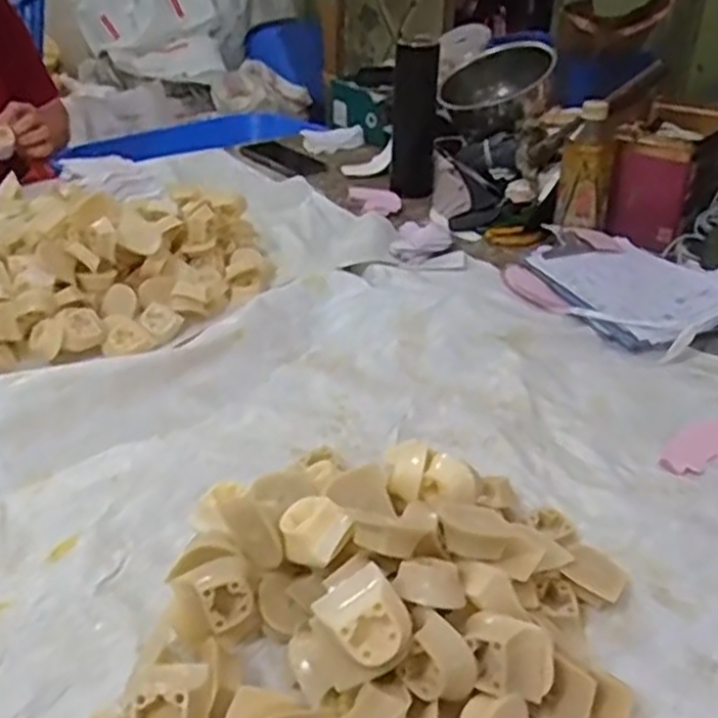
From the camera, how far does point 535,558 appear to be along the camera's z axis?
0.47 meters

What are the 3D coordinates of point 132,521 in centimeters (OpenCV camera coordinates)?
(-16.8, 12.0, 56.5)

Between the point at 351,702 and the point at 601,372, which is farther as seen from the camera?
the point at 601,372

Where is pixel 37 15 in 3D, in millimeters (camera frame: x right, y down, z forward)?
(-938, -1001, 2224)

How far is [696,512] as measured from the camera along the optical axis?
1.906 ft

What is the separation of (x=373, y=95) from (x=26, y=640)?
3.537 feet

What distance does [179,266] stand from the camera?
86.4 cm

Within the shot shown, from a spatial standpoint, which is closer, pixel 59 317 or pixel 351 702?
pixel 351 702

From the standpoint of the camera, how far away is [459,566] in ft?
1.49

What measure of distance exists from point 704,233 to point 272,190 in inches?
23.32

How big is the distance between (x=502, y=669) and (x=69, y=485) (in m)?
0.36

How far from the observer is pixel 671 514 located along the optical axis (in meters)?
0.58

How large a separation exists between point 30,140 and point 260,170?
1.139 feet

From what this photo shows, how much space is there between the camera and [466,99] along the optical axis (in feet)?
3.98

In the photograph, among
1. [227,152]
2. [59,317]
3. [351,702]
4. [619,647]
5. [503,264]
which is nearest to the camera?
[351,702]

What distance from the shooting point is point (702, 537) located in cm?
56.3

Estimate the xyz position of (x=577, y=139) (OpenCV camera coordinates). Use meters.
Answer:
(0.270, -0.271, 0.942)

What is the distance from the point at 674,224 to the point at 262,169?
64.5 centimetres

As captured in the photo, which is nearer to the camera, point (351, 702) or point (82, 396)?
point (351, 702)

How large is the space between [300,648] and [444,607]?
8.5 centimetres

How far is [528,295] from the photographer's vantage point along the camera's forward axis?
2.878 ft

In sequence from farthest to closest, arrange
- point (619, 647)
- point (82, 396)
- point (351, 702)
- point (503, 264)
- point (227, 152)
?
point (227, 152)
point (503, 264)
point (82, 396)
point (619, 647)
point (351, 702)

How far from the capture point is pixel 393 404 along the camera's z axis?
2.281 feet
